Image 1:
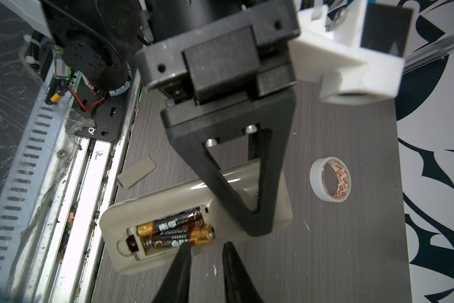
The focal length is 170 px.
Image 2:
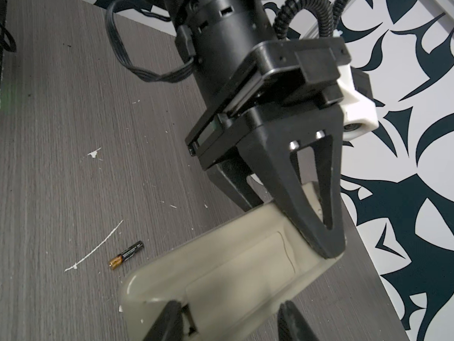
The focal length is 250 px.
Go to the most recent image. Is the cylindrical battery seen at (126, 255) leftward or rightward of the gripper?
left

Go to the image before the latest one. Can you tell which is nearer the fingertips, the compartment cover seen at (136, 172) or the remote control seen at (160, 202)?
the remote control

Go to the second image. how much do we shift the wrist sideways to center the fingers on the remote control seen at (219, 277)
left: 0.4 cm

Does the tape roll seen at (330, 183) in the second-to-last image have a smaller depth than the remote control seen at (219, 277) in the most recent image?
nope

